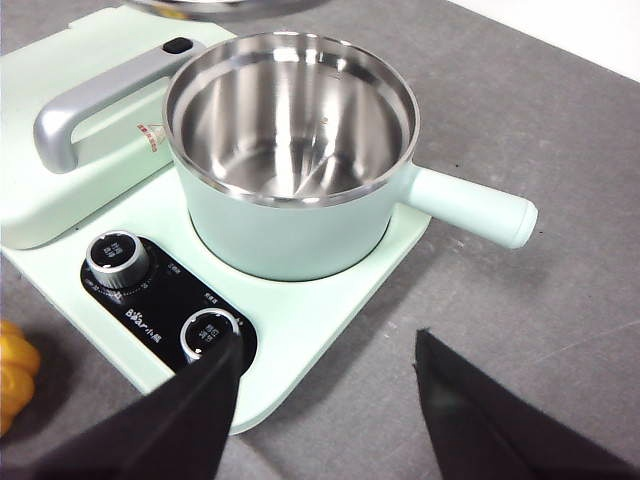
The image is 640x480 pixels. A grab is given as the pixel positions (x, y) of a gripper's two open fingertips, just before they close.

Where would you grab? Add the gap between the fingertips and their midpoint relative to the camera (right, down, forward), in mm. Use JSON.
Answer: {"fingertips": [[112, 226], [137, 305]], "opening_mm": 66, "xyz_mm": [-132, 16, 294]}

